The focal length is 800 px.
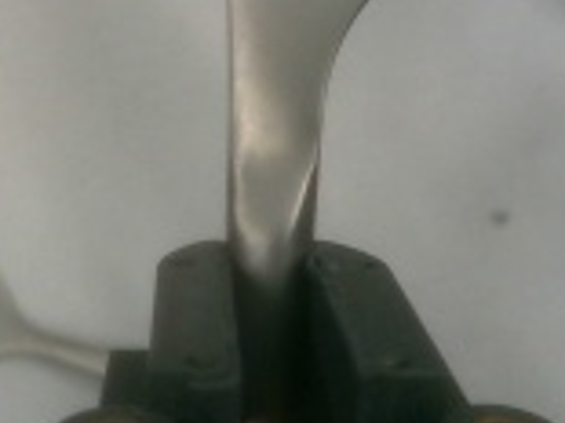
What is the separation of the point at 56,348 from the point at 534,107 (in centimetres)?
11.7

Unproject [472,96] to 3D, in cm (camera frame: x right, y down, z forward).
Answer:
(4.2, -2.5, 18.4)

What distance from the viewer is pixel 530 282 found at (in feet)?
0.564

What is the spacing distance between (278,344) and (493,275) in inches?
3.77

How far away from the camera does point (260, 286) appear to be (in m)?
0.088

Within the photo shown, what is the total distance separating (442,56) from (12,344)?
114 millimetres

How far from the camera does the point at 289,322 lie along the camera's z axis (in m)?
0.087

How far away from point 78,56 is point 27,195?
0.034 metres

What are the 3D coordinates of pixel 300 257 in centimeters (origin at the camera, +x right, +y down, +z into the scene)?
(0.2, 0.5, 8.9)

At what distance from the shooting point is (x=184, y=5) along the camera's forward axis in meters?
0.182

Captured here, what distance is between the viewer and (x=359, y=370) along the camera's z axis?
7.0 centimetres

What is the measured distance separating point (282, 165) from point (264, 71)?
0.43 inches

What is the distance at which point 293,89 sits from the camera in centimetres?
9.0

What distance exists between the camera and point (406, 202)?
174 mm

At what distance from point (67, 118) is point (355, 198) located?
0.065 m

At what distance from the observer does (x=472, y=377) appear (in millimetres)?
164

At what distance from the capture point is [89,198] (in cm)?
16.6

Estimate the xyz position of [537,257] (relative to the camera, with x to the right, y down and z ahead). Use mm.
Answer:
(53, 10, 174)
